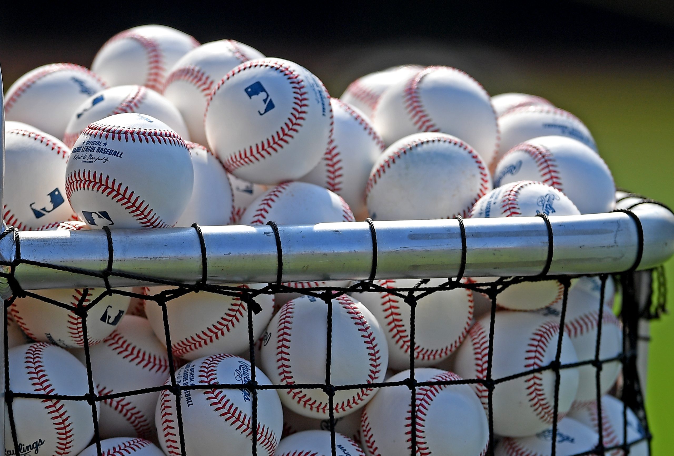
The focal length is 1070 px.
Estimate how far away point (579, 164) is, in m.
0.689
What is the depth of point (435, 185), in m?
0.675
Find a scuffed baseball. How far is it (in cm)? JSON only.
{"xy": [310, 349], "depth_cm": 60.3}
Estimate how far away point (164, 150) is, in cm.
57.8
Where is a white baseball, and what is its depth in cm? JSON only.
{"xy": [526, 206], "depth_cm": 62.9}
